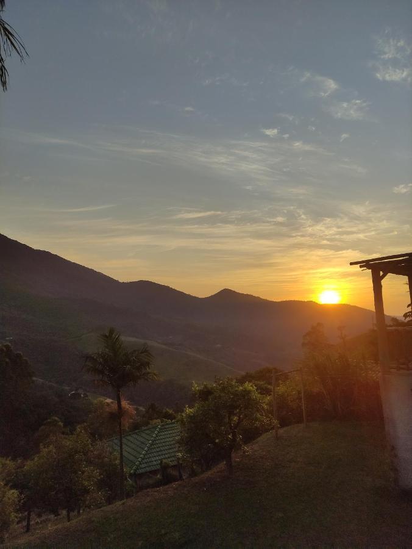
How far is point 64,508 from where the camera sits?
696 inches

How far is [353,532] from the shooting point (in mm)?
10195

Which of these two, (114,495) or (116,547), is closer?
(116,547)

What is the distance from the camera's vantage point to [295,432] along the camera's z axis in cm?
1969

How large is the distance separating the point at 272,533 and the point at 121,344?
12.1 meters

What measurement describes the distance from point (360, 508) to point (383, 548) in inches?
73.5

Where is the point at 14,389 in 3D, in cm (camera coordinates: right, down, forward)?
(-2590, 1552, 4966)

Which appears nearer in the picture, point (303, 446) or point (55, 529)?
point (55, 529)

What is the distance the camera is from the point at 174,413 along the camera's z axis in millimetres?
41219

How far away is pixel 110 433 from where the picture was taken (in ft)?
127

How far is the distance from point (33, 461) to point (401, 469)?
1674 cm

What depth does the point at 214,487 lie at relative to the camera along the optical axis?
14281 millimetres

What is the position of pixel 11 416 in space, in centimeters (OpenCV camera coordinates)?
(-2603, 1908, 4928)

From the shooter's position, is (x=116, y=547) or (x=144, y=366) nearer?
(x=116, y=547)

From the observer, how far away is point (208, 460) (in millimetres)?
18938

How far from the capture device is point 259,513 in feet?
38.4

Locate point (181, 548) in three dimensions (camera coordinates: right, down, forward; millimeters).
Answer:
(-698, 7733, 10398)

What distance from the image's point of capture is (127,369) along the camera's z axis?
1912 cm

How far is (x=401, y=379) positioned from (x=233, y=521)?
7.01m

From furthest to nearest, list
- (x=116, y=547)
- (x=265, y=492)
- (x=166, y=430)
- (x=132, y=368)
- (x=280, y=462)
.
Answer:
(x=166, y=430), (x=132, y=368), (x=280, y=462), (x=265, y=492), (x=116, y=547)

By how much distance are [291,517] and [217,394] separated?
5.29 m

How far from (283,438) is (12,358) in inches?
1743

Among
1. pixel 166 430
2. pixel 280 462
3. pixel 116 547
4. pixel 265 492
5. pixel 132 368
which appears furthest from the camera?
pixel 166 430
